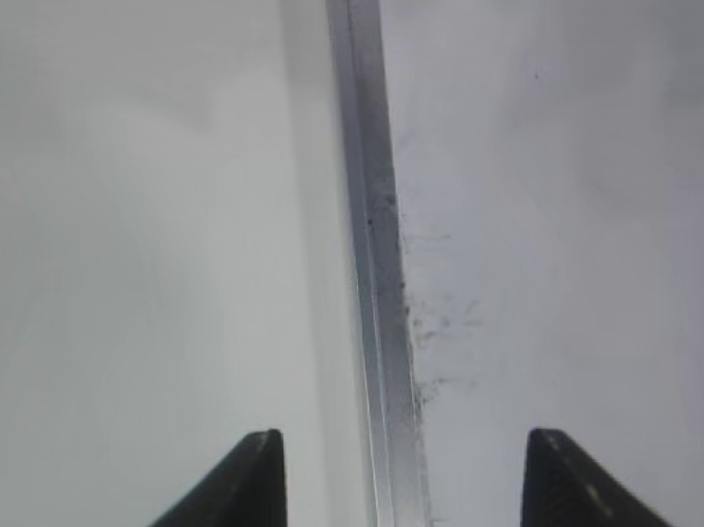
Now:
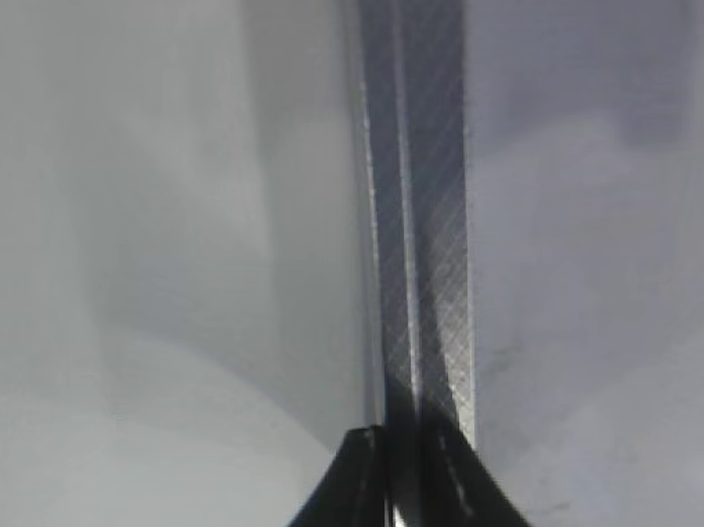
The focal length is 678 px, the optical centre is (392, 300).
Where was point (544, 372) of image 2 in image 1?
[429, 159]
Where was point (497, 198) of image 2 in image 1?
[397, 63]
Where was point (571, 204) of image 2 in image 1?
[435, 68]
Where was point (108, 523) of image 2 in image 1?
[196, 242]
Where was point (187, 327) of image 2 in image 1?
[243, 131]
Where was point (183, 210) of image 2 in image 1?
[244, 71]
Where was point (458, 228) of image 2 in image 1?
[378, 79]
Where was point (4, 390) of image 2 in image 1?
[152, 159]
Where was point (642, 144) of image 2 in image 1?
[469, 40]
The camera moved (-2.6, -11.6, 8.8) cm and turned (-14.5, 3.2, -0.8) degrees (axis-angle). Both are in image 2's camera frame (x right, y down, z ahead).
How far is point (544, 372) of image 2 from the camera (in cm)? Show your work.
In image 1: (429, 159)
Lens distortion: small
Without the rotation = (429, 159) rotated by (14.5, -3.2, 0.8) degrees = (396, -34)
Parallax in y = -34 - 372 = -406 px
Pixels from centre = -34 - 300 = -334 px
Depth = (focal length · move down - pixels from centre · move ahead) / parallax = (678 · (-11.6) - (-334) · 8.8) / (-406) = (-7864.8 - (-2939.2)) / (-406) = -4925.6 / (-406) = 12.1 cm
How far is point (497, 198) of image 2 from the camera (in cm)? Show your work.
In image 1: (397, 63)
Lens distortion: small
Without the rotation = (397, 63) rotated by (14.5, -3.2, 0.8) degrees = (362, -154)
Parallax in y = -154 - 198 = -352 px
Pixels from centre = -154 - 300 = -454 px
Depth = (focal length · move down - pixels from centre · move ahead) / parallax = (678 · (-11.6) - (-454) · 8.8) / (-352) = (-7864.8 - (-3995.2)) / (-352) = -3869.6 / (-352) = 11.0 cm
